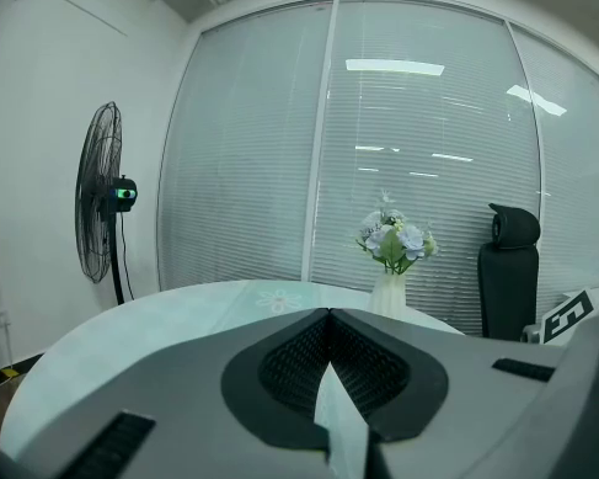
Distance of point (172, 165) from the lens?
107.4cm

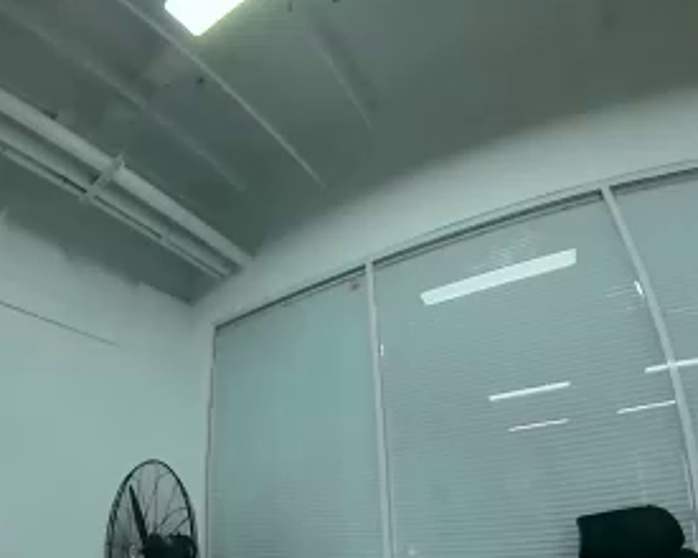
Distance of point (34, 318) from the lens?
168.2cm

